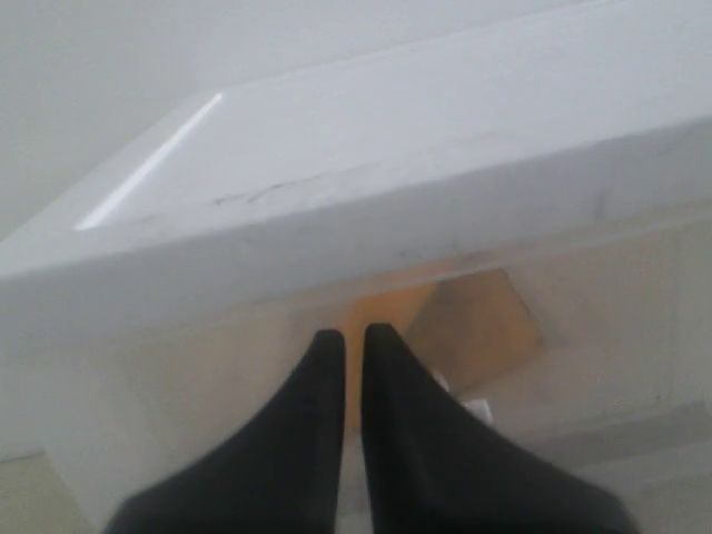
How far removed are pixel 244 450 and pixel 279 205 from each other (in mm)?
53

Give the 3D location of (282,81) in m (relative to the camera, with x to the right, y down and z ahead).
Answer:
(-0.040, -0.089, 0.305)

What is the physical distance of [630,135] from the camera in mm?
106

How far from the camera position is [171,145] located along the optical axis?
202mm

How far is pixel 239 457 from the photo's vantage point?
0.067m

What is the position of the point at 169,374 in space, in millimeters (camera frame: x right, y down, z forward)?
(-48, 35, 144)

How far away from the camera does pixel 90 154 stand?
0.354 m

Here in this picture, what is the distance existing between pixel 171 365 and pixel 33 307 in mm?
42

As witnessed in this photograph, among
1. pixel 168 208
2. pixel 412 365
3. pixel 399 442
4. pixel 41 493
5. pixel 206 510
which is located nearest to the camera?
pixel 206 510

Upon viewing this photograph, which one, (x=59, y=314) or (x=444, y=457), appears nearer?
(x=444, y=457)

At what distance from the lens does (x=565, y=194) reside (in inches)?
4.28

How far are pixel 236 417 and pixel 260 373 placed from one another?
17 millimetres

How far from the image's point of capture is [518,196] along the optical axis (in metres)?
0.108

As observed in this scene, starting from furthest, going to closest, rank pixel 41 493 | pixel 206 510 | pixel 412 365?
pixel 41 493, pixel 412 365, pixel 206 510

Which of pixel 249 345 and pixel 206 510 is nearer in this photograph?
pixel 206 510

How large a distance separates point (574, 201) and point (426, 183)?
3.0cm

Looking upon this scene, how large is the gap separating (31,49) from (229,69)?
11.4 centimetres

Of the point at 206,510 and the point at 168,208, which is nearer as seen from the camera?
the point at 206,510

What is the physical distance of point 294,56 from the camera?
334 mm

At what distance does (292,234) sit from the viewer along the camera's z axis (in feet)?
0.350

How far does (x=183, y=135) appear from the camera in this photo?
0.218 meters

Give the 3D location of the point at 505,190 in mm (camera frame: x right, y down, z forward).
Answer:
(30, -10, 107)

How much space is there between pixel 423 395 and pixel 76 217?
96 millimetres
